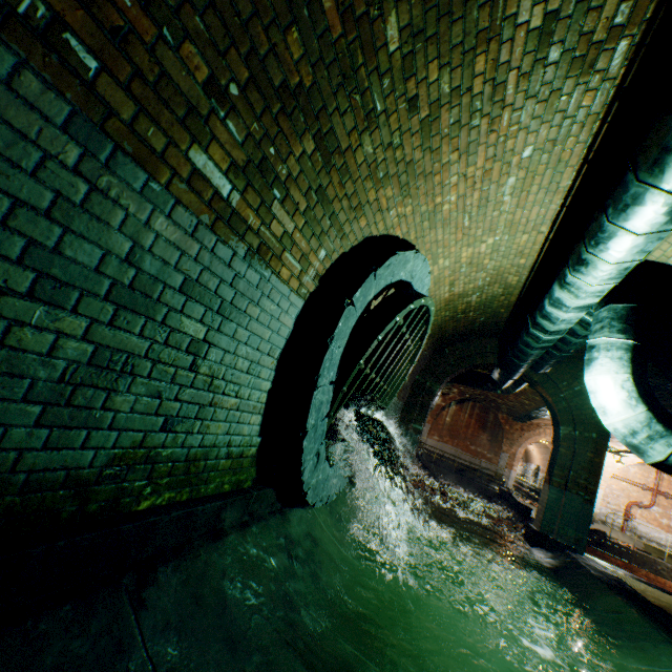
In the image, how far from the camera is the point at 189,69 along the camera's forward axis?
1.42m

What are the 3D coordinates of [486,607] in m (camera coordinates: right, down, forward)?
(1.88, 3.38, 4.18)

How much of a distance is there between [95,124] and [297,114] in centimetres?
117

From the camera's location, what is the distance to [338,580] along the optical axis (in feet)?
10.2

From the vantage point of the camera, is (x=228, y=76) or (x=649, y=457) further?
(x=649, y=457)

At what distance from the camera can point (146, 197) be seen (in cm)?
144

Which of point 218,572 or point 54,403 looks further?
point 218,572

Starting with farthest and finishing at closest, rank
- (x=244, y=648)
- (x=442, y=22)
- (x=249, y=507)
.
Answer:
1. (x=249, y=507)
2. (x=442, y=22)
3. (x=244, y=648)

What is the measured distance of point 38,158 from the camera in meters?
1.09

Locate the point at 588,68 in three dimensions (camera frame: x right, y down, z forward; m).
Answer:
(1.98, -2.10, 2.64)

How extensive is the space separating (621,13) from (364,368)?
11.1 ft

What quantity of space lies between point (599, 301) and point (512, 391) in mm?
8295

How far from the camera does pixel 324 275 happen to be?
304 cm

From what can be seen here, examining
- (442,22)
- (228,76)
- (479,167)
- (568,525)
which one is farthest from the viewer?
(568,525)

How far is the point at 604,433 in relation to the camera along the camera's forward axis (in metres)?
8.04

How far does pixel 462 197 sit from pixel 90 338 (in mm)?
3840

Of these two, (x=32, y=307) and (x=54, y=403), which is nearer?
(x=32, y=307)

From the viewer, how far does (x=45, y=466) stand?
1.40 m

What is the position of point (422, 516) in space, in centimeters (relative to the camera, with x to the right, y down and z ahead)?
(180, 375, 699)

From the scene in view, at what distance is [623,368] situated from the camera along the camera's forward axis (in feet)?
12.6

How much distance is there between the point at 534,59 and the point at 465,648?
16.7 feet

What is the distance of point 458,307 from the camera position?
22.9ft

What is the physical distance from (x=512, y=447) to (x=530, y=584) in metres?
18.2
